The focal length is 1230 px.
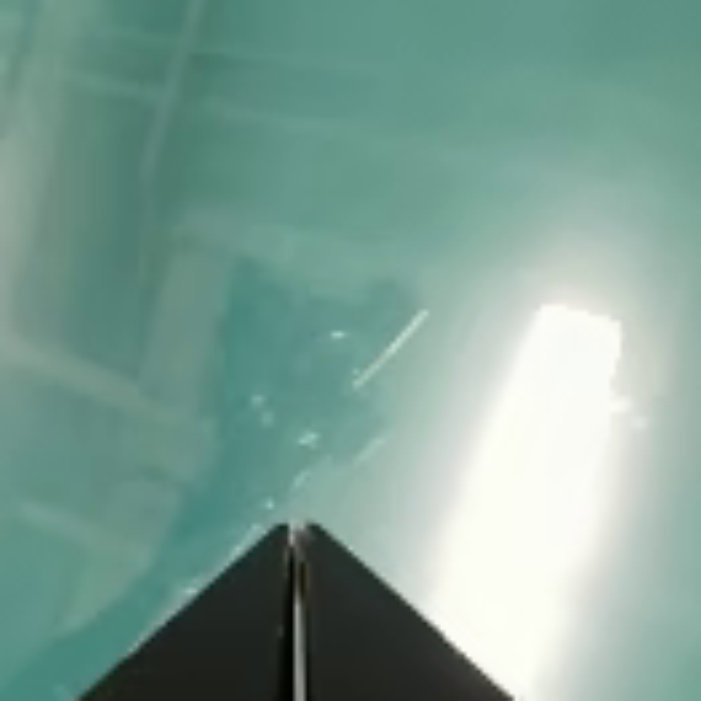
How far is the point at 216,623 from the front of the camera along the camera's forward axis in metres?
0.131

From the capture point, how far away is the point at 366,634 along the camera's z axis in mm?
128

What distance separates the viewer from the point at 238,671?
0.119m

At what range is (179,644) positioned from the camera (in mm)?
125

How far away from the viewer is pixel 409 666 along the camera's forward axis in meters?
0.120

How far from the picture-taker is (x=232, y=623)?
0.131 metres

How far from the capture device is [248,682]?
118 millimetres
